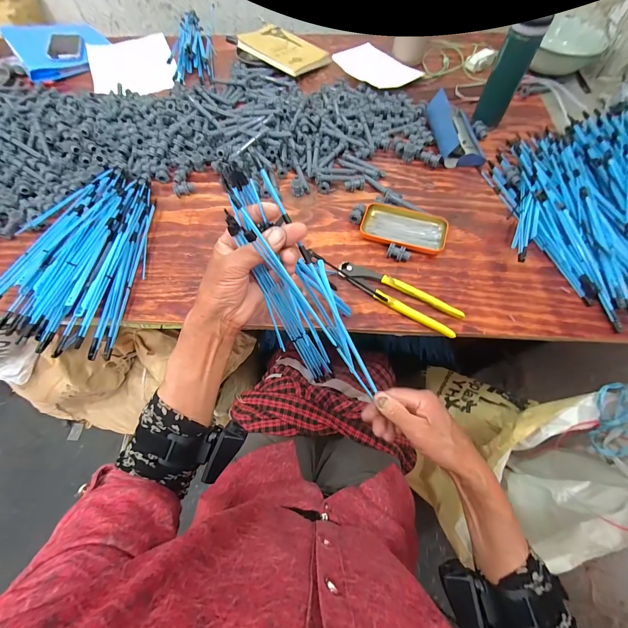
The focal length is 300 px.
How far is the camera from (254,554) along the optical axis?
25.0cm

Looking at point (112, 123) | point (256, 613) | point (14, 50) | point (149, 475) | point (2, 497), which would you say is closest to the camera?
point (256, 613)

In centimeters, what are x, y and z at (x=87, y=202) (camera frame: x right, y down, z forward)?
(-41.6, -20.5, 54.6)

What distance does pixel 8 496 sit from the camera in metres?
1.163

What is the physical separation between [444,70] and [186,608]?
1.101 m

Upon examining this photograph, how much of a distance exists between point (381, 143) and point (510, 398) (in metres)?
0.707

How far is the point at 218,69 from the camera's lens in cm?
87.1

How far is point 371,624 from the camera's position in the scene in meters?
0.195

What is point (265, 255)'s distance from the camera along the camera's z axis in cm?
29.2

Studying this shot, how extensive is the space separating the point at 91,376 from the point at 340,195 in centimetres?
77.5

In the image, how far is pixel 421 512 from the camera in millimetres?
1032

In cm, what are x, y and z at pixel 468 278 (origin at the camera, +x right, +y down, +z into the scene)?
(25.9, -5.9, 49.7)

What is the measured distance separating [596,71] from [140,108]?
1138 millimetres

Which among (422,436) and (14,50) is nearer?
(422,436)

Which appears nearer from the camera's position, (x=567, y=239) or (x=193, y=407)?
(x=193, y=407)

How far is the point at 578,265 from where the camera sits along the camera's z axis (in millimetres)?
484

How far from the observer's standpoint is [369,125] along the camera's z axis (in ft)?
2.143

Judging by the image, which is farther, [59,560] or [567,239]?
[567,239]

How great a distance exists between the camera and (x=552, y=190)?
0.528 metres

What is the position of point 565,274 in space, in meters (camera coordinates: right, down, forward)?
(0.414, -0.065, 0.489)

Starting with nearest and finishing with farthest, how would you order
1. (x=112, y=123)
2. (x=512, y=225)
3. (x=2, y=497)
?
1. (x=512, y=225)
2. (x=112, y=123)
3. (x=2, y=497)

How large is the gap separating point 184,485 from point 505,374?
110.2cm

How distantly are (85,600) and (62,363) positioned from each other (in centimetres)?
73.9
